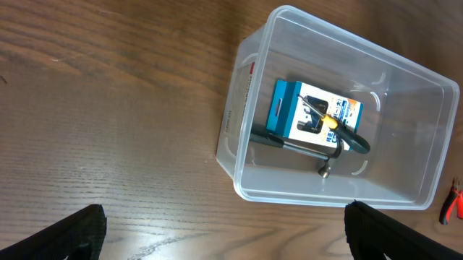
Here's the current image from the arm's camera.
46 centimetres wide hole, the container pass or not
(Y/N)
Y.
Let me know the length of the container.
Around 31.5 centimetres.
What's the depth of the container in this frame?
Around 30.9 centimetres.
